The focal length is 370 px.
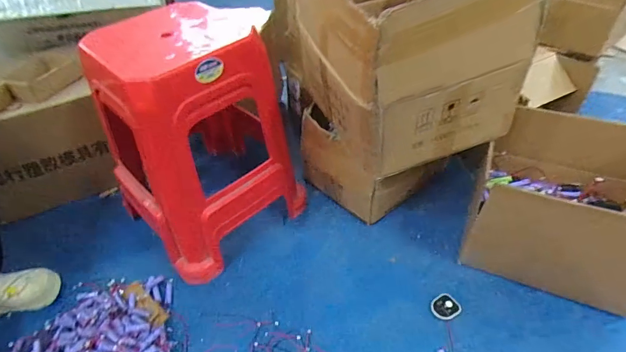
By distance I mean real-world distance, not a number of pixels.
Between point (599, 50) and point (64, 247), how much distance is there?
160.8cm

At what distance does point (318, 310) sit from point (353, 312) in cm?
7.6

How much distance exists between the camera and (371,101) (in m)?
0.64

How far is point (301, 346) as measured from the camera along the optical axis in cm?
76.0

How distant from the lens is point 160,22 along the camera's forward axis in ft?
2.70

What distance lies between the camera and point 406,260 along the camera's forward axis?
924 millimetres

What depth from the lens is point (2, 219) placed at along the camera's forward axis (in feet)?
2.86

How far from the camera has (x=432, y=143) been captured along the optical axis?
29.77 inches

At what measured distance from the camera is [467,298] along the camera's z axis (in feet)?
2.74

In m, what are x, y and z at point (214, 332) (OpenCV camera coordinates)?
(-0.218, 0.347, 0.794)

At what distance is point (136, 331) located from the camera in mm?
739

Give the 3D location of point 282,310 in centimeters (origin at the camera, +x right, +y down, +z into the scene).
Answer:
(-6.9, 30.3, 82.5)

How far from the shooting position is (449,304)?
82.2 cm

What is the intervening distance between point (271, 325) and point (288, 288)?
97 millimetres

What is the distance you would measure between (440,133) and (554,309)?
461mm

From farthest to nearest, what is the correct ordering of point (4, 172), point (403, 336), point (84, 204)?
point (84, 204)
point (4, 172)
point (403, 336)

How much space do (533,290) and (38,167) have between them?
1.28 meters

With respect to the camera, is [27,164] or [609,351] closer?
[609,351]

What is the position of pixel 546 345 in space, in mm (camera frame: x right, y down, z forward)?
(464, 341, 774)

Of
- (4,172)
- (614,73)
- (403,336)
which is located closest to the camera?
(403,336)

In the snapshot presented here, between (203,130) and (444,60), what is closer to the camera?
(444,60)

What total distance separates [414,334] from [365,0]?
2.646 ft

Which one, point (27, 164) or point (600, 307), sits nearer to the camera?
point (600, 307)
